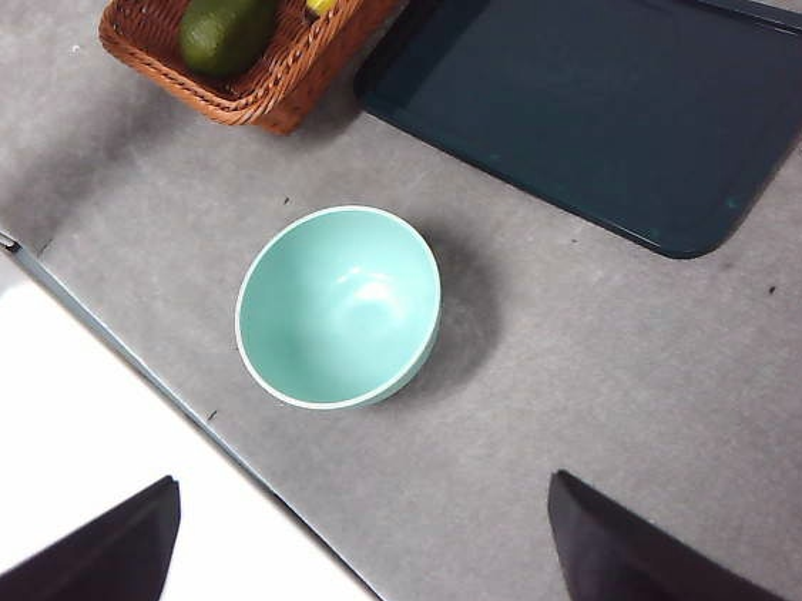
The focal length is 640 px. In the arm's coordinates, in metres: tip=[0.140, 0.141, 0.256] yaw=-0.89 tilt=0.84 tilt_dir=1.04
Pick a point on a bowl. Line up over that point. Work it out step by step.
Bowl: pixel (338, 306)
Spot straight below the gripper: (528, 568)
Gap right in the picture: about -0.100 m
Gap up in the picture: about 0.154 m
Picture right, in the arm's axes = (cos(yaw), sin(yaw)) = (cos(-0.89), sin(-0.89)) = (0.629, -0.777)
Picture up, in the arm's axes = (-sin(yaw), cos(yaw)) = (0.777, 0.629)
Move = gap right * picture right + gap up * picture up = -0.100 * (0.629, -0.777) + 0.154 * (0.777, 0.629) = (0.057, 0.175) m
Goal = tip + move = (0.140, 0.141) + (0.057, 0.175) = (0.197, 0.316) m
Distance to move = sqrt(0.057^2 + 0.175^2) = 0.184 m
Lined up before moving (within 0.02 m)? 0.184 >= 0.02, so no
